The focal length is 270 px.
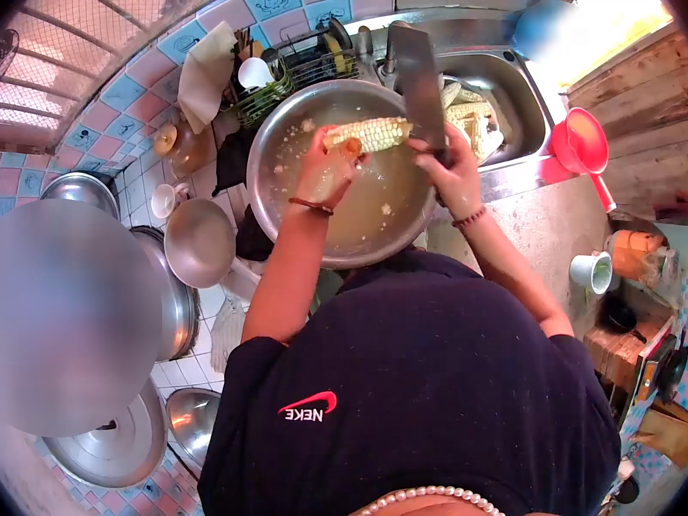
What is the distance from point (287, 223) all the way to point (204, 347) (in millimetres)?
555

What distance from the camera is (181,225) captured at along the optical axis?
575mm

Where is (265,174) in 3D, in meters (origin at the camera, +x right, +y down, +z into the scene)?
(-0.166, -0.176, 0.524)

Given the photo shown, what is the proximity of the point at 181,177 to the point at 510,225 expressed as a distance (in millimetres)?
1528

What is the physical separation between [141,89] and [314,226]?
55.6 centimetres

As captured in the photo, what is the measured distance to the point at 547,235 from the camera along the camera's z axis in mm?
1249

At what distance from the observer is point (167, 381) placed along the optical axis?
0.70m

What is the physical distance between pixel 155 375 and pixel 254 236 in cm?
64.6

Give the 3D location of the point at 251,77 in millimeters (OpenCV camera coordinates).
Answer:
(-181, -354, 410)

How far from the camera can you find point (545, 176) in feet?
1.78

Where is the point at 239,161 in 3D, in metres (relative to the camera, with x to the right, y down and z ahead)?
(-0.265, -0.248, 0.609)

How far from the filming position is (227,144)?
0.60 meters

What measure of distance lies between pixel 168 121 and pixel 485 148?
847 millimetres

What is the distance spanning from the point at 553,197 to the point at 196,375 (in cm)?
199.1

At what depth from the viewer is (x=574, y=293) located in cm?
125.6

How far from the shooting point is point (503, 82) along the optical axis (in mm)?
642

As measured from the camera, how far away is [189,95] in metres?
0.38

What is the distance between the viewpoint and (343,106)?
1.656 ft

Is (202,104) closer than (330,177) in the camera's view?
No
